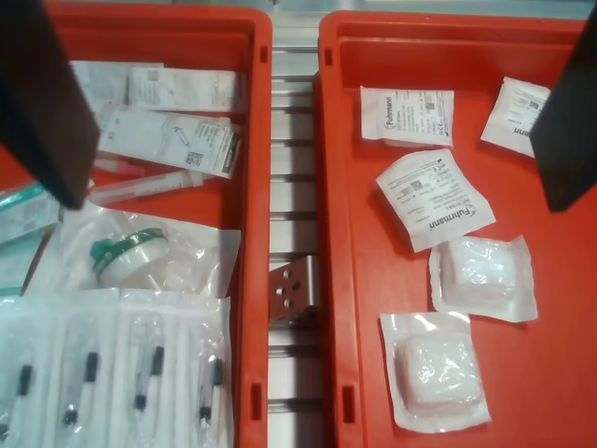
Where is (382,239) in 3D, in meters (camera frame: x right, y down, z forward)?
(0.072, 0.018, 0.484)

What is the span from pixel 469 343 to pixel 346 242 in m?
0.12

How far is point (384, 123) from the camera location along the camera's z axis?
51.4cm

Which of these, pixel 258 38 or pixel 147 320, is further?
pixel 258 38

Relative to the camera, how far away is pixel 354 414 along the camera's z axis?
34.0 cm

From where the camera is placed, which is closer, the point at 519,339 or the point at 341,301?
the point at 341,301

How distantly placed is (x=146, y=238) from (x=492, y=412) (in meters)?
0.28

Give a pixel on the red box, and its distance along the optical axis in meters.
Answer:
[560,327], 0.453 meters

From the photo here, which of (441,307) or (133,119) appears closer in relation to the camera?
(441,307)

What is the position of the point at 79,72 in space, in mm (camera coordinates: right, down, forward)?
(-203, -135, 531)

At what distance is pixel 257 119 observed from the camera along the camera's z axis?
44.8 centimetres

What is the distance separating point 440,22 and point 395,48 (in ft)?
0.14

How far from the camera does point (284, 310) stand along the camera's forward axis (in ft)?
1.41

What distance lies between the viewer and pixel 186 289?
16.51 inches

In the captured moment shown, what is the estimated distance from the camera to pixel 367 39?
0.52 m

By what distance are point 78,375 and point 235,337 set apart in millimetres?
106

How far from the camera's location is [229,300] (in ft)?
1.39

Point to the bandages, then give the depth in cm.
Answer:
[434, 198], 47.2 cm

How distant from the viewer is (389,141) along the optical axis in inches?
20.14
